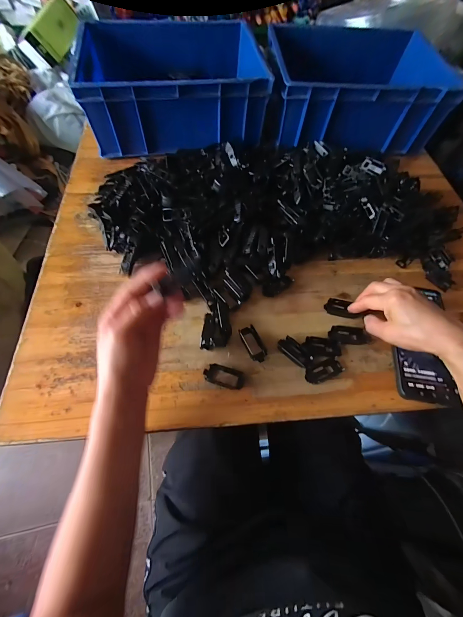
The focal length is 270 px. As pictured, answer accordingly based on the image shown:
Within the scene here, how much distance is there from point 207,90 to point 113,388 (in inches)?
19.60

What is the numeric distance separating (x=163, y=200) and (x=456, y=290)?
1.581ft

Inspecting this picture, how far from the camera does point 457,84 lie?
0.47 meters

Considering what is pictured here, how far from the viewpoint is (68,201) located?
1.576ft

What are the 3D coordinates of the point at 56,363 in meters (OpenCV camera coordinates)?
(-0.222, 0.070, 0.344)

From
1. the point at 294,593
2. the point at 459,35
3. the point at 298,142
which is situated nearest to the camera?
the point at 294,593

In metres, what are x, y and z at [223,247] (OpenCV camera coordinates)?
(-0.013, -0.094, 0.413)

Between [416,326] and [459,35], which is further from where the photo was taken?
[459,35]

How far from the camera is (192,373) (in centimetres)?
34.5

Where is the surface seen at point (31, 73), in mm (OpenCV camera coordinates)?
(-885, -1040, 1202)

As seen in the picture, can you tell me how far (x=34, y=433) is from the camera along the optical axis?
0.998 feet

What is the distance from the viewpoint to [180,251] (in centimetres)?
40.2

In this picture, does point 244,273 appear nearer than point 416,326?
No

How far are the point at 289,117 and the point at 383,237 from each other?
0.29 m

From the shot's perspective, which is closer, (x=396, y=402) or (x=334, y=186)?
(x=396, y=402)

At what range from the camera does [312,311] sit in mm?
399

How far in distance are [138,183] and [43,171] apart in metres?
1.12

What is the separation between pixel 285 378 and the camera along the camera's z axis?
0.35m

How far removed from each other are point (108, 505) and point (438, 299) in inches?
19.11

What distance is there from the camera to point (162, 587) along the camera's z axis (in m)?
0.34

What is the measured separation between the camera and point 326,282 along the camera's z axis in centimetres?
42.4

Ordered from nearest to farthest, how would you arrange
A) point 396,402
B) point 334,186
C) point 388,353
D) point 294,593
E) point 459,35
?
point 294,593 → point 396,402 → point 388,353 → point 334,186 → point 459,35

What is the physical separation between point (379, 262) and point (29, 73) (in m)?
1.66
